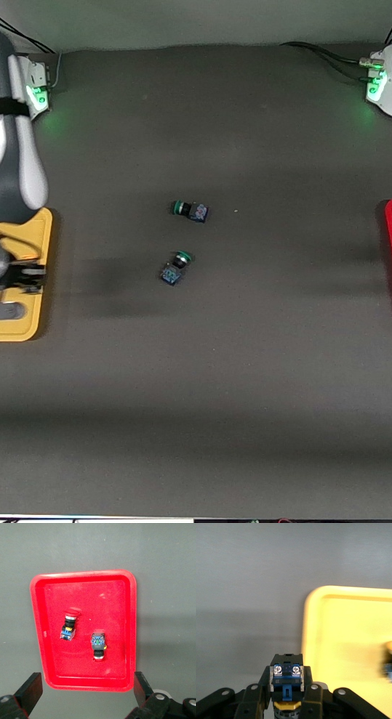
**What lateral correction lines the TCP up with the tray near 85,684?
(a) left 30mm
(b) right 30mm**
a

**Along the gripper's forward direction, how far do the fingertips have left to the tray near 85,684?
(a) 545mm
(b) 164mm
(c) 299mm
(d) 90mm**
c

**Homework: in the wrist camera image, how far above or below the gripper axis is the tray near 85,684?
(a) down 151mm
(b) up 151mm**
a

